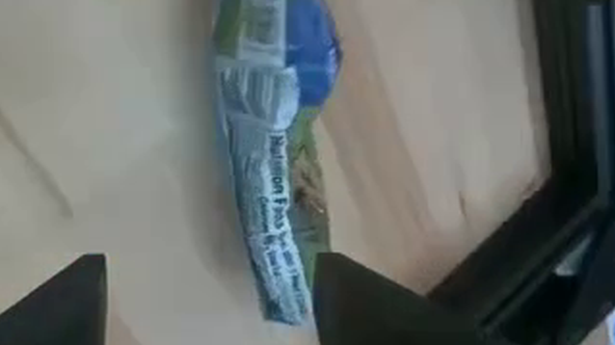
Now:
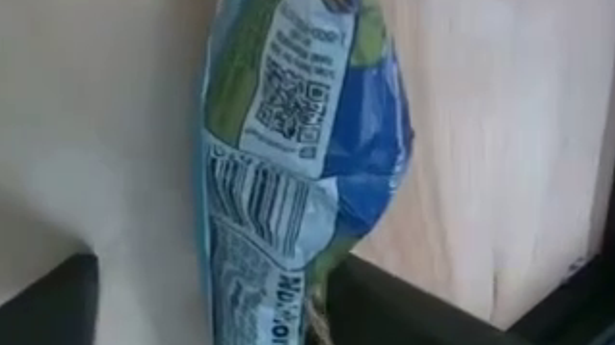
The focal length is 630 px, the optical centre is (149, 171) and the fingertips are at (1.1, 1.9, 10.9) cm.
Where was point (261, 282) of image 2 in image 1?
[261, 148]
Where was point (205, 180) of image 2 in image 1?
[220, 91]
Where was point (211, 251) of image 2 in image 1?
[229, 139]
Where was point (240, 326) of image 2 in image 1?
[252, 183]
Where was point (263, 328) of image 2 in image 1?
[266, 179]
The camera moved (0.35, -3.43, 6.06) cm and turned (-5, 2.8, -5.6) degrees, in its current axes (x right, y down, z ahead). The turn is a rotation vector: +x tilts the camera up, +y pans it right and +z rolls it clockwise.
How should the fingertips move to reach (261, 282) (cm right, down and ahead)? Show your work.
In image 1: (261, 148)
Lens distortion: small
Without the rotation = (261, 148) rotated by (5, -2.8, 5.6) degrees = (235, 103)
Shift in y = 103 − 282 = -179 px
Pixels from centre = 103 − 171 = -68 px
Depth = (focal length × move down − pixels from centre × move ahead) / shift = (630 × (-3.43) − (-68) × 6.06) / (-179) = (-2160.9 − (-412.08)) / (-179) = -1748.82 / (-179) = 9.8 cm
Right of the camera = (x − centre x) × depth / focal length = (261 − 149) × 9.8 / 630 = 1.7 cm
Down from the camera = (y − centre y) × depth / focal length = (282 − 171) × 9.8 / 630 = 1.7 cm
From the fingertips = (right, down, depth) − fingertips = (1.7, 1.7, 9.8) − (1.1, 1.9, 10.9) = (0.6, -0.2, -1.1) cm
Would closing now pinch that exact spot? yes
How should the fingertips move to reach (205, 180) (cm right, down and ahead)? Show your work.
In image 1: (220, 91)
Lens distortion: small
Without the rotation = (220, 91) rotated by (5, -2.8, 5.6) degrees = (200, 41)
Shift in y = 41 − 180 = -139 px
Pixels from centre = 41 − 171 = -130 px
Depth = (focal length × move down − pixels from centre × move ahead) / shift = (630 × (-3.43) − (-130) × 6.06) / (-139) = (-2160.9 − (-787.8)) / (-139) = -1373.1 / (-139) = 9.9 cm
Right of the camera = (x − centre x) × depth / focal length = (205 − 149) × 9.9 / 630 = 0.9 cm
Down from the camera = (y − centre y) × depth / focal length = (180 − 171) × 9.9 / 630 = 0.1 cm
From the fingertips = (right, down, depth) − fingertips = (0.9, 0.1, 9.9) − (1.1, 1.9, 10.9) = (-0.2, -1.8, -1.0) cm
Would closing now pinch that exact spot? no
